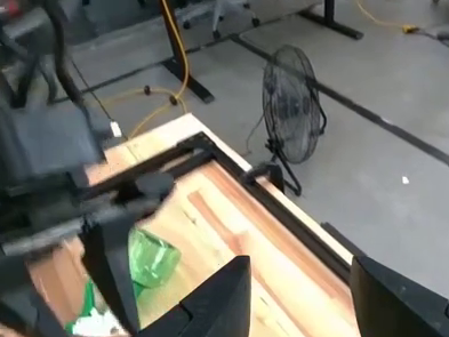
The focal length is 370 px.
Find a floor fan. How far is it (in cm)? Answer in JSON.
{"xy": [294, 96], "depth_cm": 180.2}
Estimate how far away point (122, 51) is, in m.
3.17
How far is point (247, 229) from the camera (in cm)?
62.5
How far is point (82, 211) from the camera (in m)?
0.23
